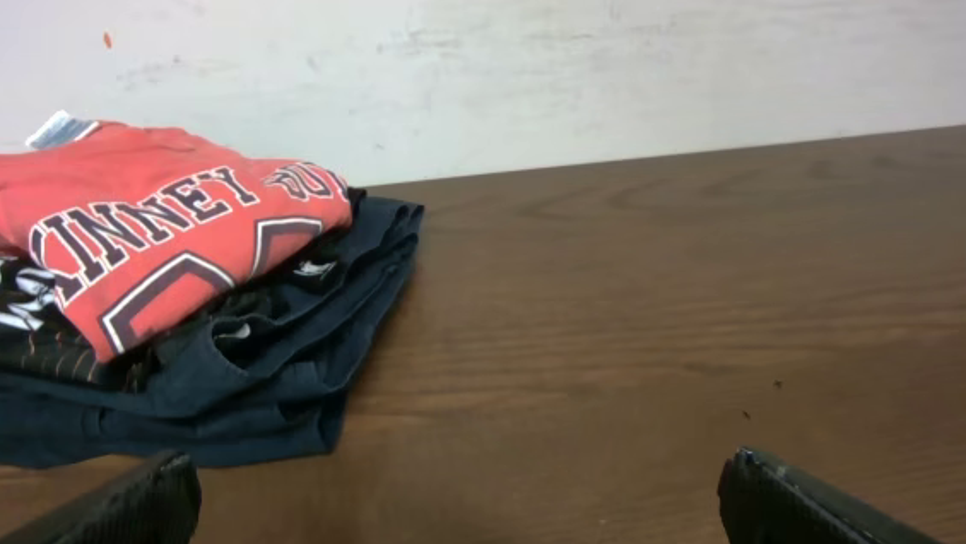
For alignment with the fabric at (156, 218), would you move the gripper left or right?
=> I'm going with left.
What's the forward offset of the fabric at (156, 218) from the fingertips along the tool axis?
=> I'd say 211 millimeters.
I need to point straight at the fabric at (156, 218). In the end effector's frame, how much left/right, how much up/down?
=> You'd move 165 millimeters left and 28 millimeters down.
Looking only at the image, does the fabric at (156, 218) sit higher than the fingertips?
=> Yes.
